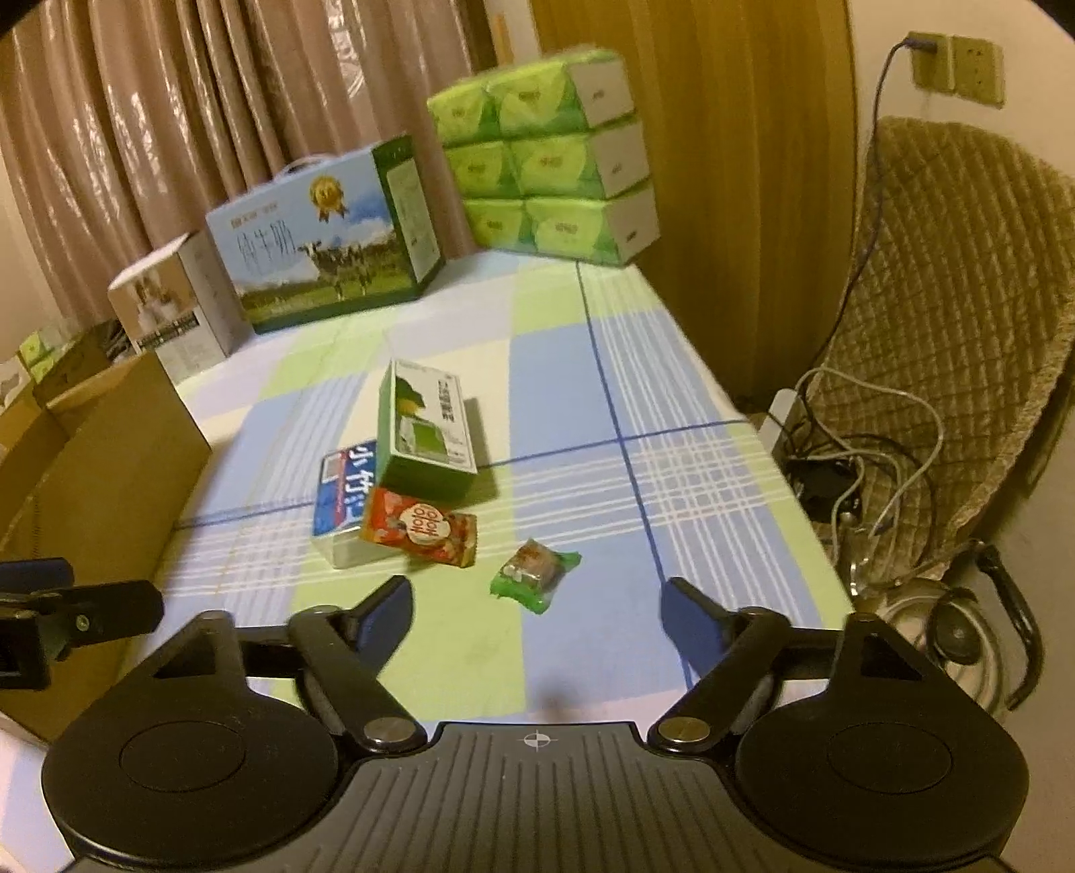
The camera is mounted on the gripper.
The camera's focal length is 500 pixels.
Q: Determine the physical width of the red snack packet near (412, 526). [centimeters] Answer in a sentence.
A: Measured across, the red snack packet near (412, 526) comes to 3.1 cm.
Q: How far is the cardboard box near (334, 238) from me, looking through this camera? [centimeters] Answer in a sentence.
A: The camera sees the cardboard box near (334, 238) at a depth of 53.0 cm.
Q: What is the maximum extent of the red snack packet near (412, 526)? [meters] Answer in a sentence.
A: Lengthwise, the red snack packet near (412, 526) comes in at around 0.068 m.
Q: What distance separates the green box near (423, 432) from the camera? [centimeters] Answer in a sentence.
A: The depth of the green box near (423, 432) is 31.3 cm.
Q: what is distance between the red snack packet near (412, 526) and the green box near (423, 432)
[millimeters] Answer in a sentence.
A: From the red snack packet near (412, 526) to the green box near (423, 432) it is 65 mm.
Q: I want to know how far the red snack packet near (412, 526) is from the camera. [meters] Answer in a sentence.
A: The z-distance from the camera to the red snack packet near (412, 526) is 0.279 m.
